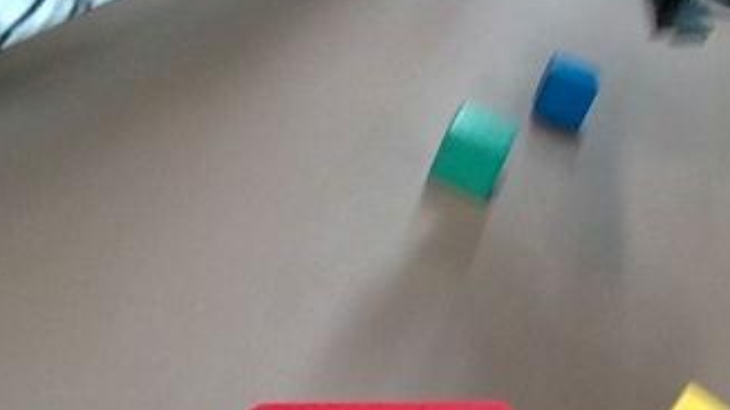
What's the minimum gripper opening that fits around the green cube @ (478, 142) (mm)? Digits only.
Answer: 49
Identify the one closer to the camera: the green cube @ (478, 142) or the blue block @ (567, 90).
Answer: green cube
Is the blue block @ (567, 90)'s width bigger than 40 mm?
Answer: Yep
